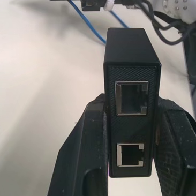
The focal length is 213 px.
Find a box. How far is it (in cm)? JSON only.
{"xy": [131, 96], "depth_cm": 7.7}
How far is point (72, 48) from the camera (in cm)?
30.5
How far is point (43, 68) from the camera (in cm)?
25.2
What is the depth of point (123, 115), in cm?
8.0
